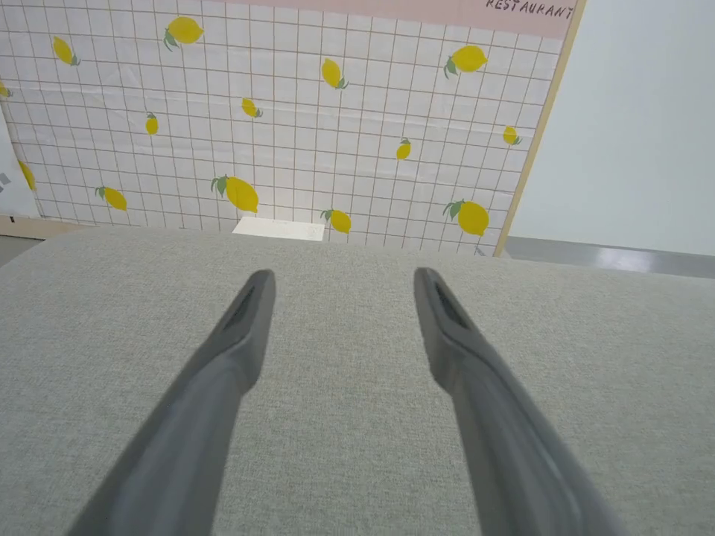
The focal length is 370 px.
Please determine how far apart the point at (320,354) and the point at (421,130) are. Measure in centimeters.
Roughly 70.4 centimetres.
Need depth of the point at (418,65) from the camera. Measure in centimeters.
Roughly 76.3 centimetres.
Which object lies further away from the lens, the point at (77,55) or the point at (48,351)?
The point at (77,55).
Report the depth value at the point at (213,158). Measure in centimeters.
Roughly 85.9 centimetres.
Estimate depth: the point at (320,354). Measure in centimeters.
Roughly 26.5 centimetres.
